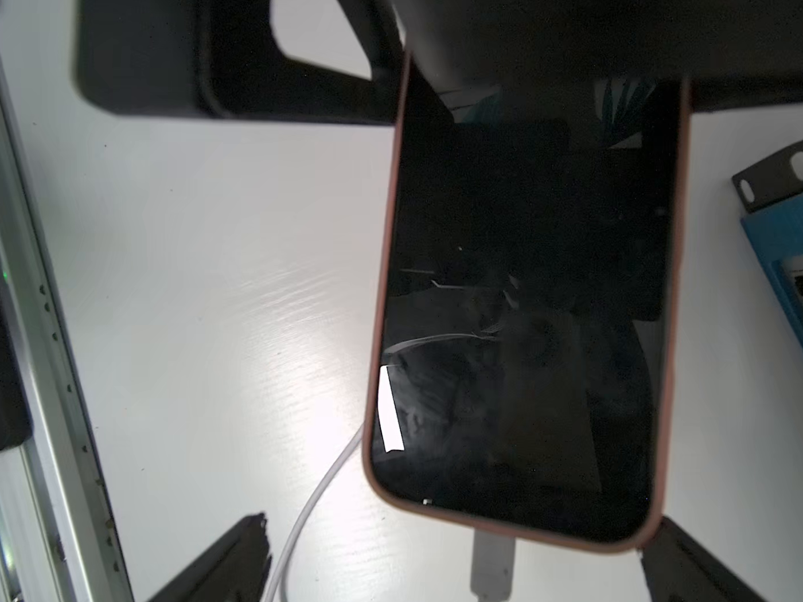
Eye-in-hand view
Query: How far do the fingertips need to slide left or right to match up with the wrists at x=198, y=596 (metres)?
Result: Measured left/right from the fingertips, the wrists at x=198, y=596 sits 0.048 metres left.
